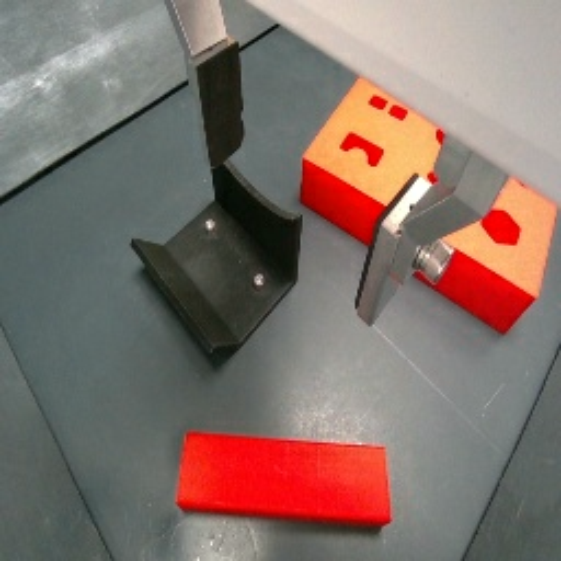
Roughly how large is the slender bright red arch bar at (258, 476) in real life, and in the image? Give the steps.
True size ≈ 14.8 cm
Endpoints: (181, 471), (389, 487)
Size in the image = √((389 − 181)² + (487 − 471)²) = 209 px
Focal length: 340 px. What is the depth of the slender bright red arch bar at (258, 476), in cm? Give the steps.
Depth = focal length × true size ÷ size in the image = 340 × 14.8 ÷ 209 = 24.1 cm
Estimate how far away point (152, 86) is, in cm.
46.0
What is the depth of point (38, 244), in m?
0.36
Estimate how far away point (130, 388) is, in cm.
29.4
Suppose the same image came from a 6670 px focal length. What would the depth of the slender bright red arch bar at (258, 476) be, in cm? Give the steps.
Depth = focal length × true size ÷ size in the image = 6670 × 14.8 ÷ 209 = 472.3 cm
